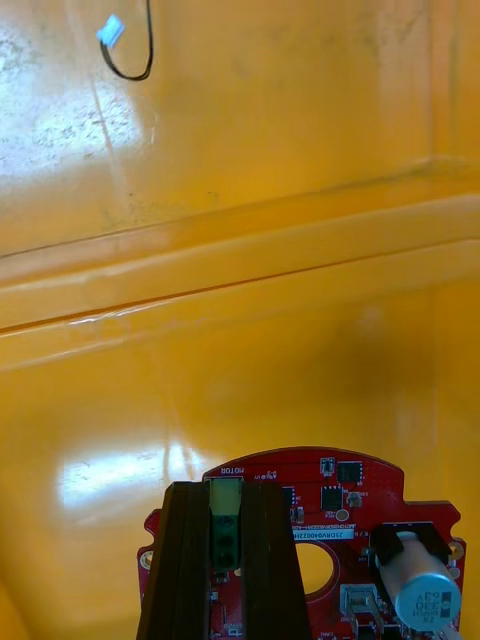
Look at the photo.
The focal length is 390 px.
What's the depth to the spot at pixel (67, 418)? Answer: Around 0.226 m.
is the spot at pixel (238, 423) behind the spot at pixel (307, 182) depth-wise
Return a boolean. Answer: True
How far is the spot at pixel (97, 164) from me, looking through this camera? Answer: Estimated at 0.183 m.
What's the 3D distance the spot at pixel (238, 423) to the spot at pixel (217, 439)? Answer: They're about 0.017 m apart.
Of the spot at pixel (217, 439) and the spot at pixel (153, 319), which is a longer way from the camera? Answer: It's the spot at pixel (217, 439).
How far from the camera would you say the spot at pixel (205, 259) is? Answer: It's about 0.134 m away.
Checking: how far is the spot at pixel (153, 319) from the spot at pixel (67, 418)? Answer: Straight line: 0.125 m.
